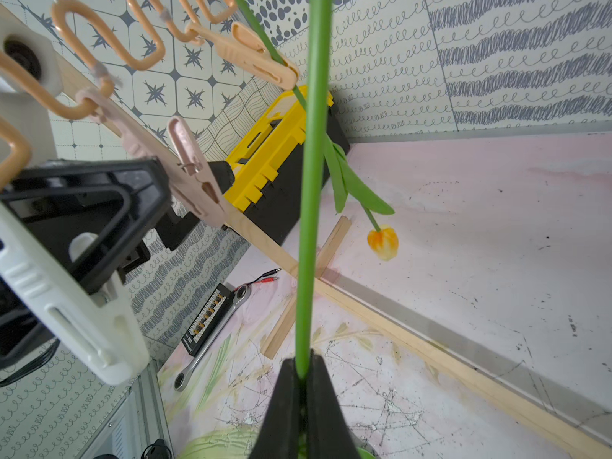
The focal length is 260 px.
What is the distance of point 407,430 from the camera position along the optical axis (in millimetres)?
284

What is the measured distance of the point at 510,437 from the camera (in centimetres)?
24.0

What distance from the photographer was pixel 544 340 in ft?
0.86

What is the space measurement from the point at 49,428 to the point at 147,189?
2.536 ft

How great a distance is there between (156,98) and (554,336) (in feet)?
2.36

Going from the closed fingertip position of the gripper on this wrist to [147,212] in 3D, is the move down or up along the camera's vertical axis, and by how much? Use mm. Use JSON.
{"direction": "up", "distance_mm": 55}

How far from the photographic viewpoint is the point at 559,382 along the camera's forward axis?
0.796 ft

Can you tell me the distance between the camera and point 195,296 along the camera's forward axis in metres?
0.67

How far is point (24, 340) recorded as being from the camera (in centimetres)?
8.7

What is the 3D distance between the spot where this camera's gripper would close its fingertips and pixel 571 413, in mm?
283

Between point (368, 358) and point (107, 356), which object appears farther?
point (368, 358)

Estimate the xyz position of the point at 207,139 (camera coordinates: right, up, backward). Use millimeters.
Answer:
(-238, 201, -606)

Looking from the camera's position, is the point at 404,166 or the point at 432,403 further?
the point at 404,166

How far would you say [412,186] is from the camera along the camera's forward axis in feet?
1.56

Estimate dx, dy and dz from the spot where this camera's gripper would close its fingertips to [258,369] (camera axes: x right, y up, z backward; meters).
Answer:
(-0.079, -0.173, -0.342)

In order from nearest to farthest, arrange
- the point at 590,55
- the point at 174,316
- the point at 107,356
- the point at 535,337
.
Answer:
1. the point at 107,356
2. the point at 535,337
3. the point at 590,55
4. the point at 174,316

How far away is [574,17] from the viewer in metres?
0.30

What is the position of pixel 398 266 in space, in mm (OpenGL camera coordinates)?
(141, -53, -400)

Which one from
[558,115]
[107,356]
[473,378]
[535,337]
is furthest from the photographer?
[558,115]

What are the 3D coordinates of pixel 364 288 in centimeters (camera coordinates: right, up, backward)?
(9.2, -8.7, -41.2)

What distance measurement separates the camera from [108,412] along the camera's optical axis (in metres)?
0.60

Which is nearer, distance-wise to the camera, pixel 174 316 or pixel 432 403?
pixel 432 403

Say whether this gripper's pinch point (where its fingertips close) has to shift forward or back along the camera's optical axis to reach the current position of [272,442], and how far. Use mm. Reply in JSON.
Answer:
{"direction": "back", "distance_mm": 37}

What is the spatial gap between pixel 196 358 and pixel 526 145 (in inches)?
27.04

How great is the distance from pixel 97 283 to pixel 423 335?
0.34 metres

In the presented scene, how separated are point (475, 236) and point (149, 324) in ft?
2.27

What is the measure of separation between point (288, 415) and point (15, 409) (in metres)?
0.76
